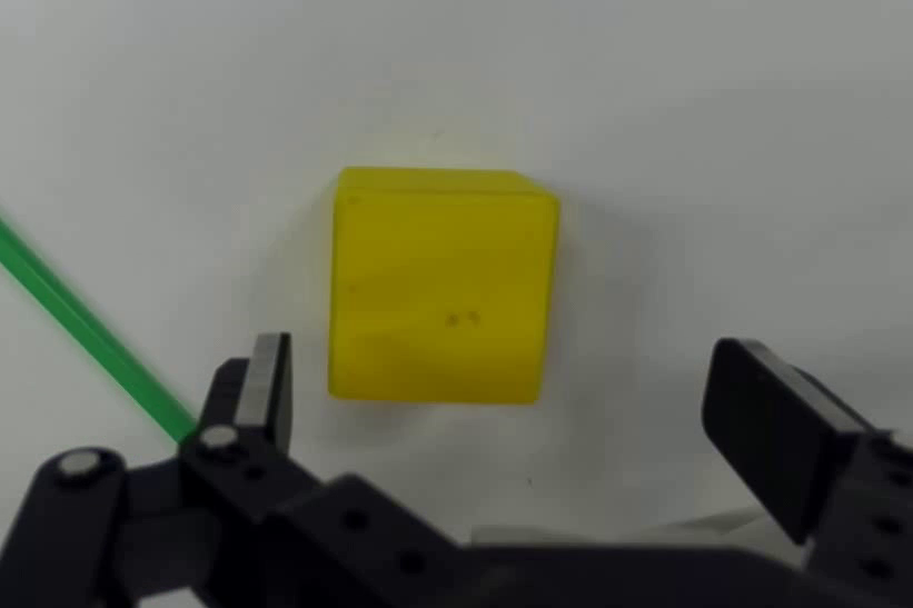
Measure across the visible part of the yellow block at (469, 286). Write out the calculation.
True span ≈ 4.9 cm
Edge pixels: (331, 281), (549, 289)
Span in pixels = √((549 − 331)² + (289 − 281)²) = 218 px
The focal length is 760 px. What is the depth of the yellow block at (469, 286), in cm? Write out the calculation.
Depth = focal length × true span / span in pixels = 760 × 4.9 / 218 = 17.1 cm
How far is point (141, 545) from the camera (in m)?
0.107
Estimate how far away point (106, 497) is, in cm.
10.2
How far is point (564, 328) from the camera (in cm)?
22.3
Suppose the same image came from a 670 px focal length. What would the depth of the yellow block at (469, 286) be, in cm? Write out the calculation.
Depth = focal length × true span / span in pixels = 670 × 4.9 / 218 = 15.1 cm
